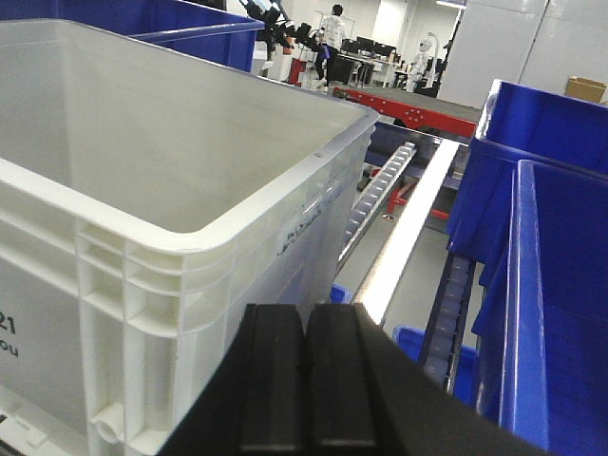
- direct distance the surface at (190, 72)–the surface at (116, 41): 98 mm
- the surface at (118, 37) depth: 508 mm
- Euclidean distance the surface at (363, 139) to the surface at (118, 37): 303 mm
